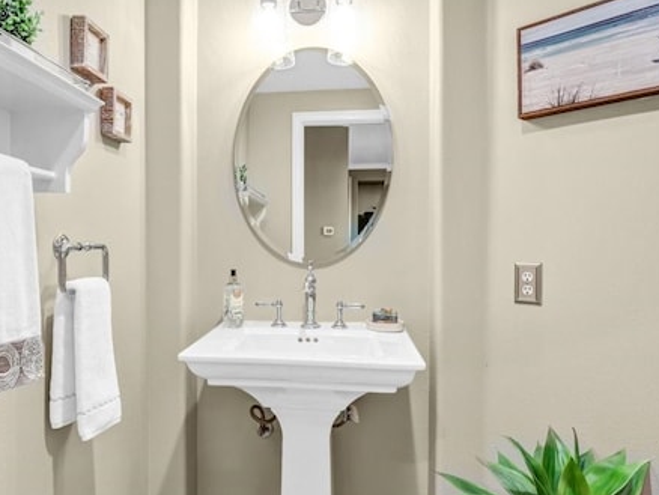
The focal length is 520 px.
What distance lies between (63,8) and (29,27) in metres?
0.45

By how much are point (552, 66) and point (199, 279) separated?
145 cm

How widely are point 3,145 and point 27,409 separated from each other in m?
0.63

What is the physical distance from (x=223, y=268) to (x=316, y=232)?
1.33 feet

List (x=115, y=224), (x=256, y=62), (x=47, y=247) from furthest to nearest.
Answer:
1. (x=256, y=62)
2. (x=115, y=224)
3. (x=47, y=247)

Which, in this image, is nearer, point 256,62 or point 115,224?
point 115,224

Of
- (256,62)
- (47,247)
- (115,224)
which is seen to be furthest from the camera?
(256,62)

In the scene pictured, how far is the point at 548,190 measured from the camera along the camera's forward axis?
67.5 inches

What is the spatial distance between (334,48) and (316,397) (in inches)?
52.5

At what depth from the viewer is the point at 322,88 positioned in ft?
6.85

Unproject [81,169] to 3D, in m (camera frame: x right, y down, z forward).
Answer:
(-0.71, -0.22, 1.42)

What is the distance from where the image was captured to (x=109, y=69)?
1587mm

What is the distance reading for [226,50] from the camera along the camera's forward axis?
2071 millimetres

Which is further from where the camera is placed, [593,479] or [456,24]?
[456,24]

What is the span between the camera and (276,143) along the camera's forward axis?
2.10m

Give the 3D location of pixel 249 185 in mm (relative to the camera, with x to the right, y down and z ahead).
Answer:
(-331, -251, 2087)

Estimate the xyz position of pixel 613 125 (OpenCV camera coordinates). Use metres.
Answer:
(0.79, -0.34, 1.56)

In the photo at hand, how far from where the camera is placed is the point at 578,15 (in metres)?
1.60

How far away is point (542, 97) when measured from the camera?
1694mm

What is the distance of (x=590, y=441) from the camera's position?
1605 mm

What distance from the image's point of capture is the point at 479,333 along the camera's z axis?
1915 millimetres

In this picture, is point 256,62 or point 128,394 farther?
point 256,62

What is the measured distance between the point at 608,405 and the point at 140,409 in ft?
4.96
